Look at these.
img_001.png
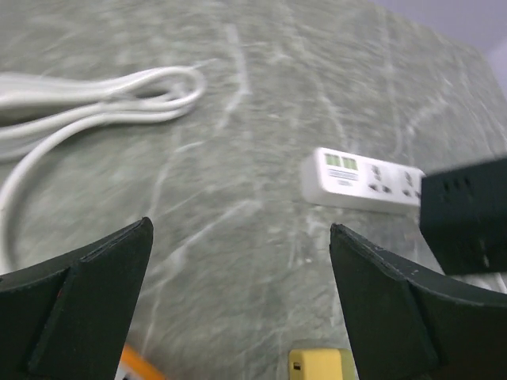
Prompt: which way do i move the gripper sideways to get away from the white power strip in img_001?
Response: left

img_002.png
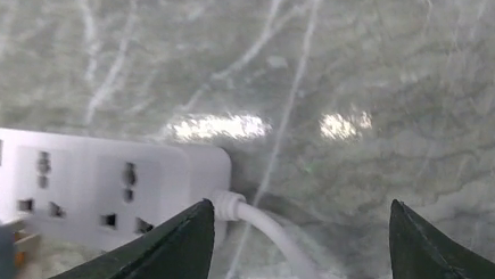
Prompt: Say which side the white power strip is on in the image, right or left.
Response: left

